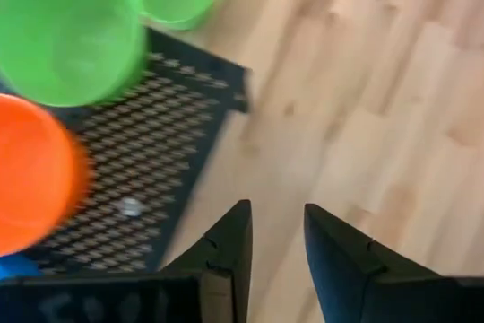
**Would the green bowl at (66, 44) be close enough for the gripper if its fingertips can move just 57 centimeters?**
Yes.

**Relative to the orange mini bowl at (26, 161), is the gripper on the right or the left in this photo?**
Right.

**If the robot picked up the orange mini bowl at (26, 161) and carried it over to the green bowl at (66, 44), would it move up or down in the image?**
Up.

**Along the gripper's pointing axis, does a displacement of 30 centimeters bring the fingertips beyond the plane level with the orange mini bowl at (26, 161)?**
Yes.

